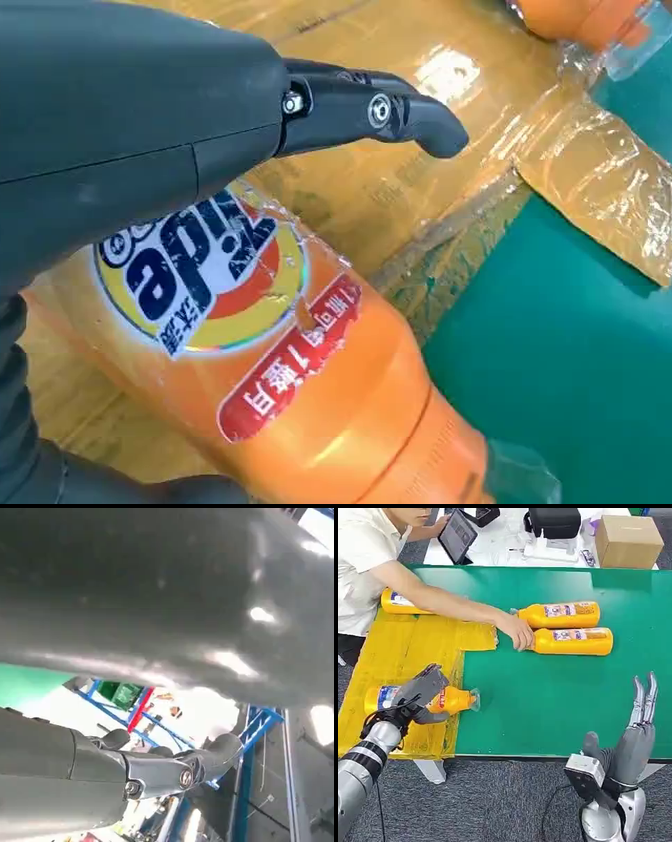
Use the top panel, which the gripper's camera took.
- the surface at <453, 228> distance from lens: 23.9 cm.
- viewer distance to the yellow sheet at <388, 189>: 23.8 cm.
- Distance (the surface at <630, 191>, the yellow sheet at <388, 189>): 16.4 cm.
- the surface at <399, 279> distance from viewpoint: 22.0 cm.
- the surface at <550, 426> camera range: 20.5 cm.
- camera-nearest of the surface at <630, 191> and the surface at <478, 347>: The surface at <478, 347>.
